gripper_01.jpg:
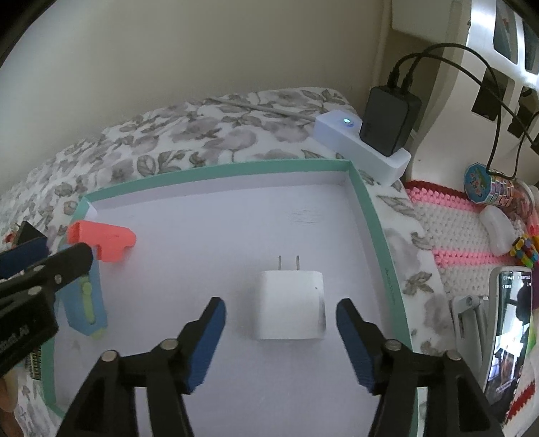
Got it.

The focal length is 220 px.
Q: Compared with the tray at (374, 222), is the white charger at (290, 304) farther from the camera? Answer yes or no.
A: no
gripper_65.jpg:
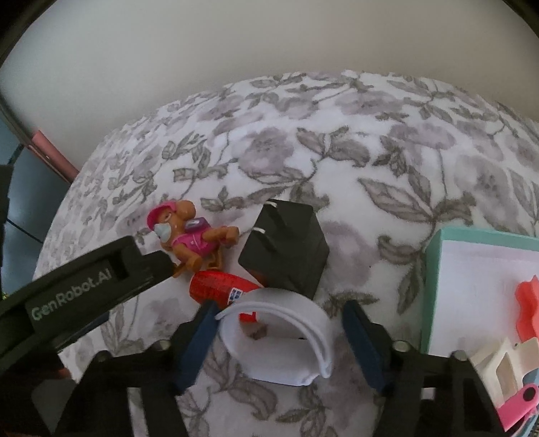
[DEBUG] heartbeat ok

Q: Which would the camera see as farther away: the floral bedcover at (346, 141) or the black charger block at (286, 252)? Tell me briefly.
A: The floral bedcover is further away.
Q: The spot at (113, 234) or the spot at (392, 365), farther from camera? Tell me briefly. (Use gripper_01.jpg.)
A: The spot at (113, 234), it's more distant.
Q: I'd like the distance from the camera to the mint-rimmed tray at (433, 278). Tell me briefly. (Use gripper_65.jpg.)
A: Somewhere near 8.6 centimetres.
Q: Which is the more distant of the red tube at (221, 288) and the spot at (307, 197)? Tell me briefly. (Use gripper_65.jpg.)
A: The spot at (307, 197) lies farther out.
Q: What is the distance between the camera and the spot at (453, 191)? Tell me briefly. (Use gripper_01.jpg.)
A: Close to 21.4 centimetres.
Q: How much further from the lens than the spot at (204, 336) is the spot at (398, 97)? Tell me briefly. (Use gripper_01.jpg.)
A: Roughly 6.9 centimetres.
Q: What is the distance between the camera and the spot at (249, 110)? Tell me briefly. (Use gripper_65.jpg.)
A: It's 26.3 centimetres away.
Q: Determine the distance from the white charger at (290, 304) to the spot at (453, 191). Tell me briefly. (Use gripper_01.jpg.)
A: Roughly 26.3 centimetres in a straight line.
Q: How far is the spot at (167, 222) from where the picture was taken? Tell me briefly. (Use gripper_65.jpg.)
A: I'd say 15.9 centimetres.
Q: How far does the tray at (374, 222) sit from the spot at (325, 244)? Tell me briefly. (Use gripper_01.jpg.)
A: Straight line: 4.2 centimetres.
